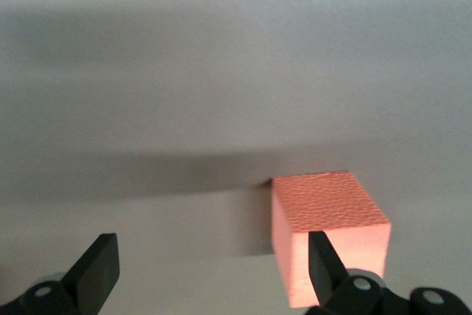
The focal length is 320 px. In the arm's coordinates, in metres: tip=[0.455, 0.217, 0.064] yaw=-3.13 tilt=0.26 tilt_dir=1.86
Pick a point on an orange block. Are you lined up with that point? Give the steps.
Orange block: pixel (328, 202)
Spot straight below the gripper: (211, 168)
Error right in the image ≈ 0.075 m
Error up in the image ≈ -0.012 m
Image right, in the arm's axes = (cos(yaw), sin(yaw)) = (cos(-3.13), sin(-3.13)) = (-1.000, -0.012)
Image up, in the arm's axes = (-sin(yaw), cos(yaw)) = (0.012, -1.000)
Move = error right × image right + error up × image up = 0.075 × (-1.000, -0.012) + (-0.012) × (0.012, -1.000) = (-0.075, 0.011) m
Goal = tip + move = (0.455, 0.217) + (-0.075, 0.011) = (0.380, 0.228) m
Distance to move = √((-0.075)² + 0.011²) = 0.076 m
Lined up (within 0.02 m)? 0.076 ≥ 0.02, so no
